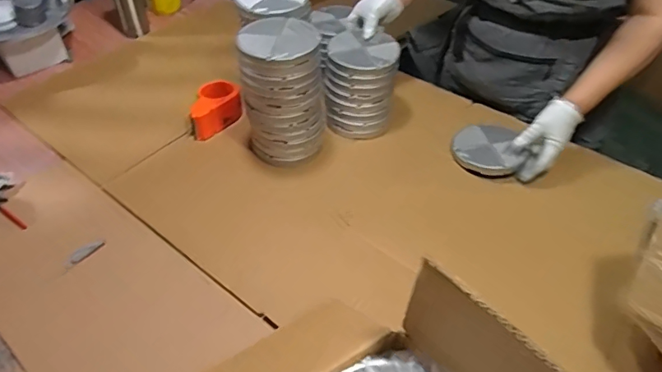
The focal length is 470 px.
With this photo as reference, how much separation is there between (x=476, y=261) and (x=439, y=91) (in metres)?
0.45

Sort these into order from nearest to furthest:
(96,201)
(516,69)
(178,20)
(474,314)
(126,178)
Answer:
(474,314), (96,201), (126,178), (516,69), (178,20)

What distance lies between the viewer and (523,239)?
0.76m

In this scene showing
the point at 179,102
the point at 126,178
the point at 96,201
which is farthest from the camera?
the point at 179,102

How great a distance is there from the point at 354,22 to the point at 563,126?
42.4 cm

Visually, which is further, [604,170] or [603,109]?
[603,109]

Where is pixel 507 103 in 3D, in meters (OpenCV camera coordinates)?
(0.357, -0.167, 0.969)

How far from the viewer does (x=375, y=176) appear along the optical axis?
83.9cm

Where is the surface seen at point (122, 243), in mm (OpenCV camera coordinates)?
(-327, 90, 731)

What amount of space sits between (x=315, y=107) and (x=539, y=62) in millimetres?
438

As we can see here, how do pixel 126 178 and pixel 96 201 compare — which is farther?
pixel 126 178

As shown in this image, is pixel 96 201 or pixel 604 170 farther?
pixel 604 170

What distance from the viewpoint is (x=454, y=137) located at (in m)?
0.92

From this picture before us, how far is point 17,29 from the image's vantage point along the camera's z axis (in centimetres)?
96.5

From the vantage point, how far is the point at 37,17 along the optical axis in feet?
3.19

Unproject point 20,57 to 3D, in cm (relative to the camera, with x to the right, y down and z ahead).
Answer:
(-68.6, -28.3, 100.5)

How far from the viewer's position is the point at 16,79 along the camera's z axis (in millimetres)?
1034

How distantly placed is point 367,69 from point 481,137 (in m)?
0.26

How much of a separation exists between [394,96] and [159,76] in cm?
53.5

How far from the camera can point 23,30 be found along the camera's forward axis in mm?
969

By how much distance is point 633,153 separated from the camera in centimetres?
190.3

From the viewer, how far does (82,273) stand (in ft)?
2.31

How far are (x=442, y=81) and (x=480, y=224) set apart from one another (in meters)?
0.45
